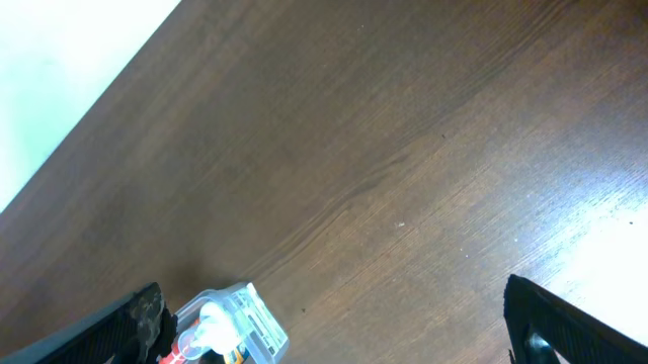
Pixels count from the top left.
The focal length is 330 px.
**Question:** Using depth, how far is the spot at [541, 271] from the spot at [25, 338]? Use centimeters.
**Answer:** 81.3 cm

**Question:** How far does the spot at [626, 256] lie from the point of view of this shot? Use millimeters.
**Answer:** 363 mm

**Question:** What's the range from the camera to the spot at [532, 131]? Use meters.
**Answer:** 0.390 m

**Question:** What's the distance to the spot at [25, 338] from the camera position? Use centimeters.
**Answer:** 56.8 cm

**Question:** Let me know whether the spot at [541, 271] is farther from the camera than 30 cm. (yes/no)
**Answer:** yes

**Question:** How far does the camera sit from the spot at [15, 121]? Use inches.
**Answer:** 19.3 in

